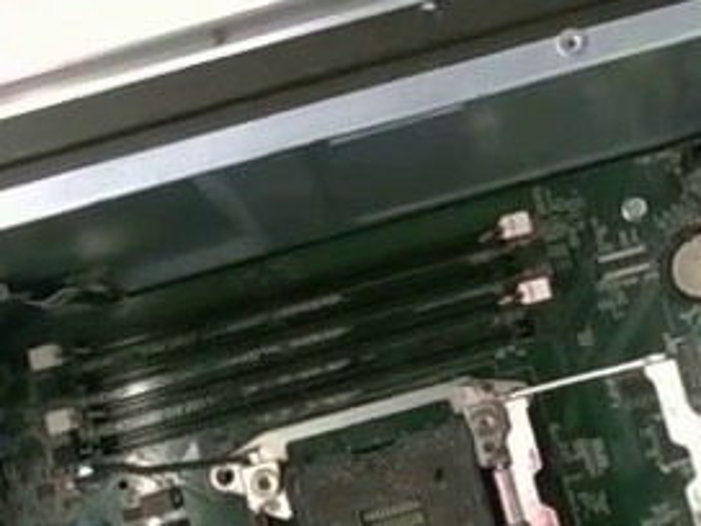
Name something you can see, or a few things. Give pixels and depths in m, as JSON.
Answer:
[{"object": "cpu cover", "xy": [624, 473], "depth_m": 0.311}]

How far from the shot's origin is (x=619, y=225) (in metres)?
0.321

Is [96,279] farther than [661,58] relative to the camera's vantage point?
Yes

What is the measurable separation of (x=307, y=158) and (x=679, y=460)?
0.529 feet

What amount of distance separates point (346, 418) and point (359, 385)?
0.011 m

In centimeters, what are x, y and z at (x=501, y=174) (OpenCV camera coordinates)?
(4.5, -2.6, 30.5)

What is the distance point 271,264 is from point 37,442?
0.303ft

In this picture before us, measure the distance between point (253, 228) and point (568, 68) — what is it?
131 millimetres

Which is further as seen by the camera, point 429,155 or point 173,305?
point 173,305

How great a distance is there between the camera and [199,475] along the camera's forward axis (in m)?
0.317

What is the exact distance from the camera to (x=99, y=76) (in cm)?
35.3

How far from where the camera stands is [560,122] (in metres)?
0.258

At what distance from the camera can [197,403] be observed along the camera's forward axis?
1.049 ft

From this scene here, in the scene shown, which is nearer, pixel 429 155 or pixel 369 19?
pixel 369 19

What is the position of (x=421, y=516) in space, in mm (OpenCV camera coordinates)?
(22, 78, 310)

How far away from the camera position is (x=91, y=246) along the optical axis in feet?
0.884

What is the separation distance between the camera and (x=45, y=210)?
0.179 metres

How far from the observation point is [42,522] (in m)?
0.318
